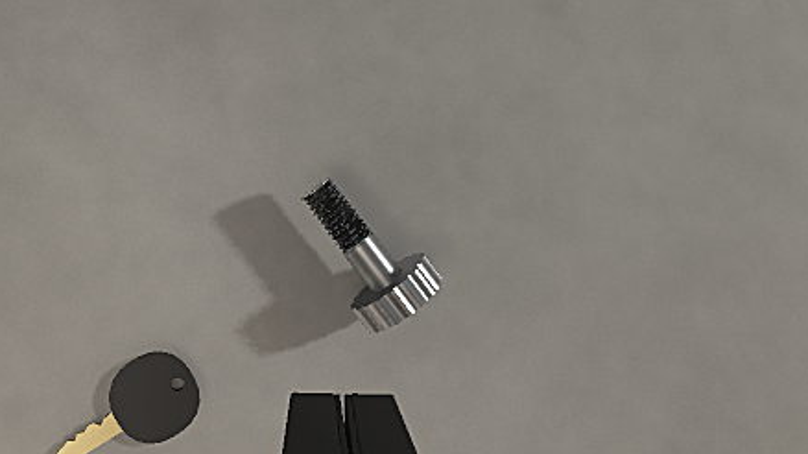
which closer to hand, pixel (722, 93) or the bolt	the bolt
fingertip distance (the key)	11.8 centimeters
